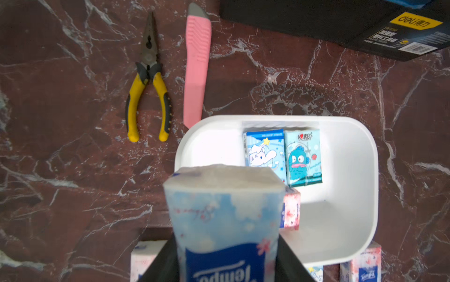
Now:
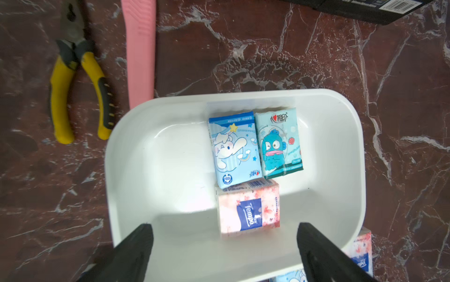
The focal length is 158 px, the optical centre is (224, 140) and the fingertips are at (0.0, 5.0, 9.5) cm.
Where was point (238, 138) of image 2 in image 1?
[269, 150]
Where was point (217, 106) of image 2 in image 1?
[254, 124]
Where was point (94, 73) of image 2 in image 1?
[161, 89]
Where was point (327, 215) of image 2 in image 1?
[341, 226]
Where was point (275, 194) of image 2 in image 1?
[297, 201]
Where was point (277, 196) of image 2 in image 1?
[299, 203]
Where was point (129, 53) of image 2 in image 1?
[188, 75]
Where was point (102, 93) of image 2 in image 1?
[165, 105]
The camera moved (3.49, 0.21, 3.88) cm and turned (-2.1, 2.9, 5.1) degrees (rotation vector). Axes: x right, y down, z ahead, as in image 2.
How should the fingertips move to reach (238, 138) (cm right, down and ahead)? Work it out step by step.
In image 1: (269, 150)
Lens distortion: small
Without the rotation = (269, 150) rotated by (2.1, -2.9, -5.1) degrees = (261, 140)
Disparity in x = 261 - 238 = 23 px
Pixels from centre = 261 - 224 = 37 px
Depth = (focal length × move right - pixels from centre × move ahead) / disparity = (158 × 3.49 - 37 × 3.88) / 23 = (551.42 - 143.56) / 23 = 407.86 / 23 = 17.7 cm
Right of the camera = (x - centre x) × depth / focal length = (238 - 224) × 17.7 / 158 = 1.6 cm
Down from the camera = (y - centre y) × depth / focal length = (138 - 140) × 17.7 / 158 = -0.2 cm
From the fingertips = (right, down, depth) - fingertips = (1.6, -0.2, 17.7) - (0.0, 5.0, 9.5) = (1.6, -5.2, 8.2) cm
Between the fingers? no
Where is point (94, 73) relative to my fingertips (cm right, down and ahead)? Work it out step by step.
In image 1: (161, 89)
Lens distortion: small
Without the rotation = (161, 89) rotated by (2.1, -2.9, -5.1) degrees = (146, 88)
Disparity in x = 146 - 94 = 52 px
Pixels from centre = 146 - 224 = -78 px
Depth = (focal length × move right - pixels from centre × move ahead) / disparity = (158 × 3.49 - (-78) × 3.88) / 52 = (551.42 - (-302.64)) / 52 = 854.06 / 52 = 16.4 cm
Right of the camera ≈ -13.5 cm
Down from the camera ≈ -6.5 cm
From the fingertips = (right, down, depth) - fingertips = (-13.5, -6.5, 16.4) - (0.0, 5.0, 9.5) = (-13.5, -11.5, 6.9) cm
Between the fingers? no
